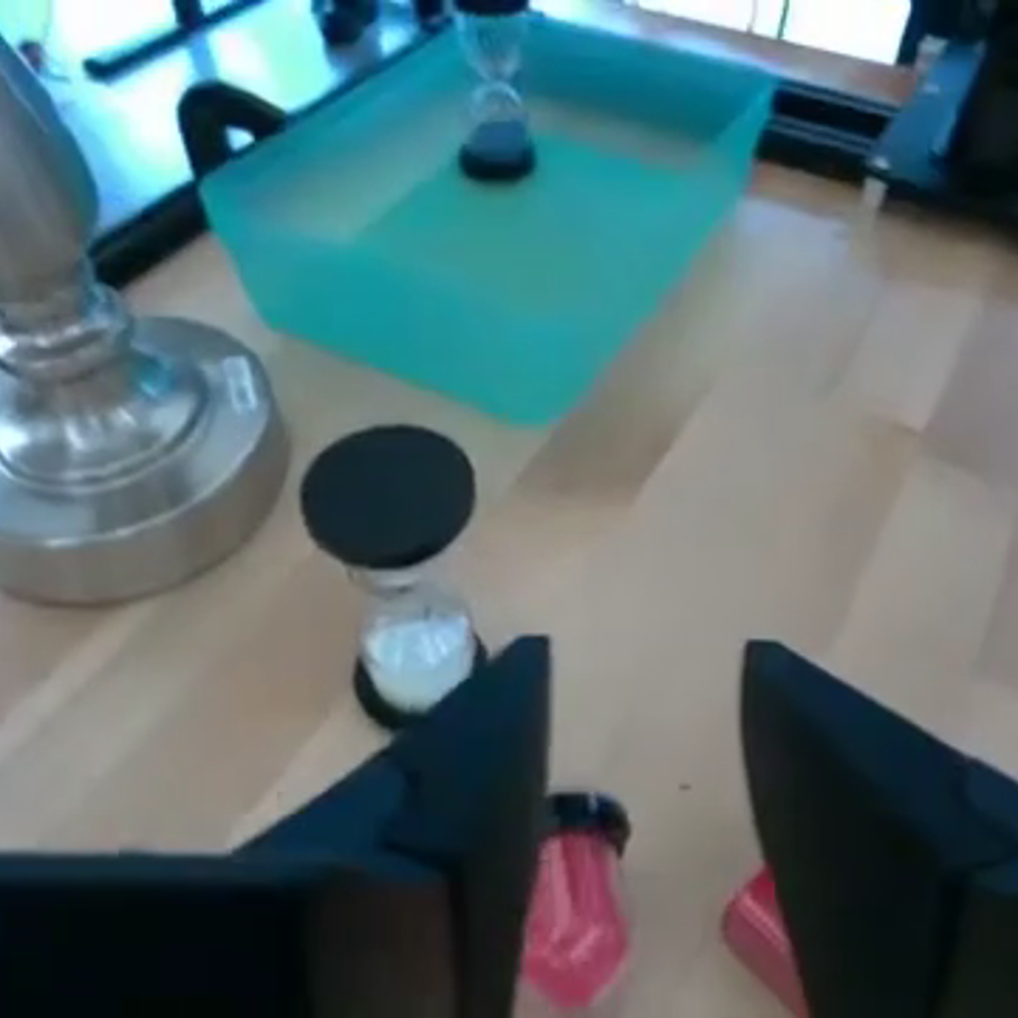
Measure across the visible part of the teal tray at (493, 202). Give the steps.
True size ≈ 20.8 cm
Edges: (304, 115), (688, 268)
Apparent size = √((688 - 304)² + (268 - 115)²) = 413 px
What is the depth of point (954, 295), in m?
0.473
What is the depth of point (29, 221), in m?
0.271
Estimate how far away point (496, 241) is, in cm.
49.6
